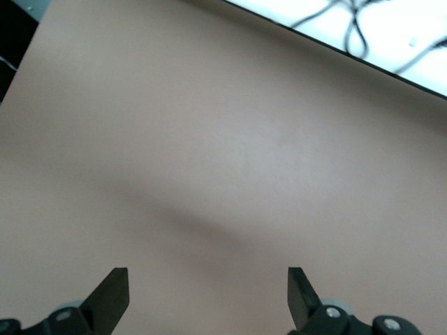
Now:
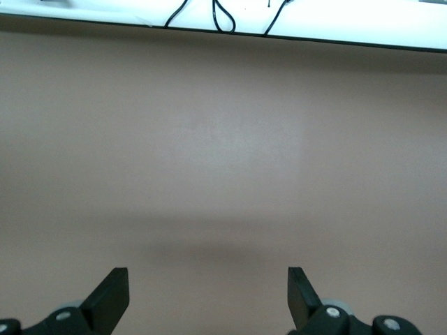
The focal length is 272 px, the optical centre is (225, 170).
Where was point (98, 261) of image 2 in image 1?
[128, 243]
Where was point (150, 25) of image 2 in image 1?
[275, 21]
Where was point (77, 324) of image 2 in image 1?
on the gripper
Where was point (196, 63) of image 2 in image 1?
[309, 79]
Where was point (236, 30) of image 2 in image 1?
[365, 58]
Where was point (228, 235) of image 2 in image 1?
[272, 273]
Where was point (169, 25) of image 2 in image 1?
[295, 28]
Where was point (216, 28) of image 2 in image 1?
[344, 49]
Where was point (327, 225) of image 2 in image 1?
[385, 307]
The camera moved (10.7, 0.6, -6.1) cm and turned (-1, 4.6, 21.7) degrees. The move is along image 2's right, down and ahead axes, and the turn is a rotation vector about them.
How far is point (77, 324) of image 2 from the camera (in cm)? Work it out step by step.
In image 1: it moves with the camera, so can't triangulate
Depth by eye ≈ 9.8 cm
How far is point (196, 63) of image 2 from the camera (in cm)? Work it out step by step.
In image 1: (309, 79)
Lens distortion: small
Corrected for the turn = (309, 79) rotated by (1, -4.6, -21.7) degrees = (247, 55)
Parallax in x = 247 − 196 = 51 px
Pixels from centre = 247 − 225 = 22 px
Depth = (focal length × move right − pixels from centre × move ahead) ÷ parallax = (272 × 10.7 − 22 × (-6.1)) ÷ 51 = (2910.4 − (-134.2)) ÷ 51 = 3044.6 ÷ 51 = 59.7 cm
